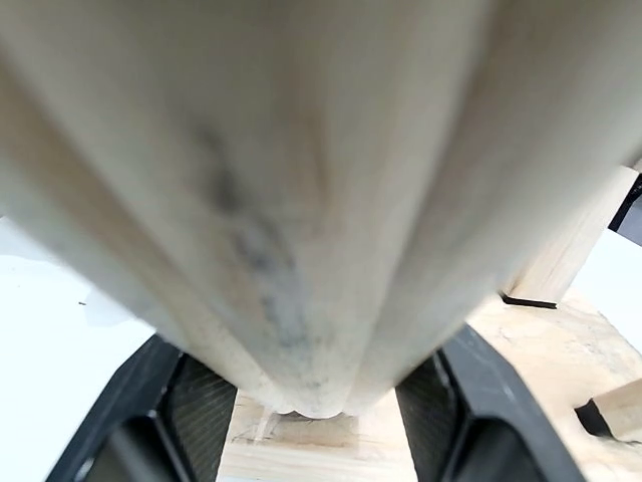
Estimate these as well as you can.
Find the depth of the surface at <351, 459>.
Answer: 4 in
Camera-to-surface at <614, 459> range?
Answer: 5 in
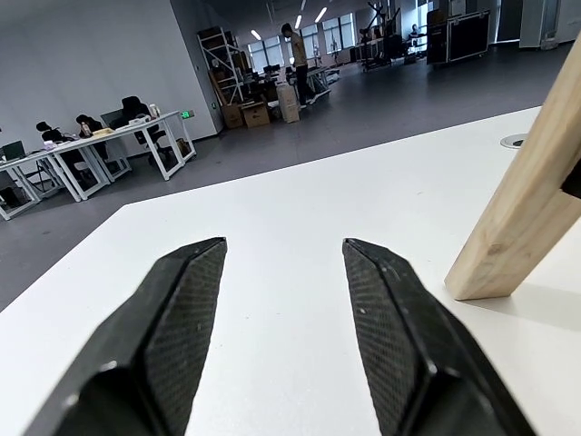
Find the depth of the surface at <563, 389>.
Answer: 5 in
Camera-to-surface at <106, 226> range?
Answer: 19 in
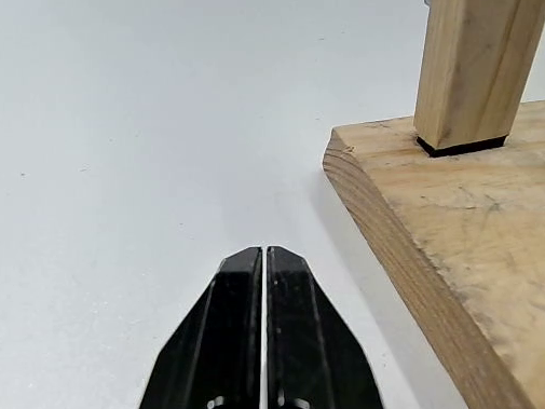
Find the depth of the surface at <175, 220>.
Answer: 6 in
Camera-to-surface at <136, 357> range?
Answer: 4 in
